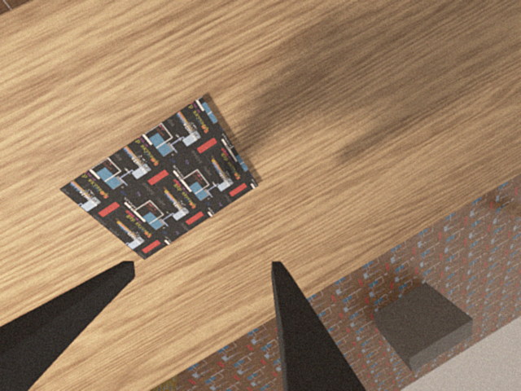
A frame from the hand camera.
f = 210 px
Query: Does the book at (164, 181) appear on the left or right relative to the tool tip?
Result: left
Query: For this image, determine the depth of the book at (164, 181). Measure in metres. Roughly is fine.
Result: 0.27 metres
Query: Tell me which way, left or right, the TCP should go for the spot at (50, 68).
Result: left
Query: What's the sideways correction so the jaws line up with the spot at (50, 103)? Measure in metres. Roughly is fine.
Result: 0.18 metres left
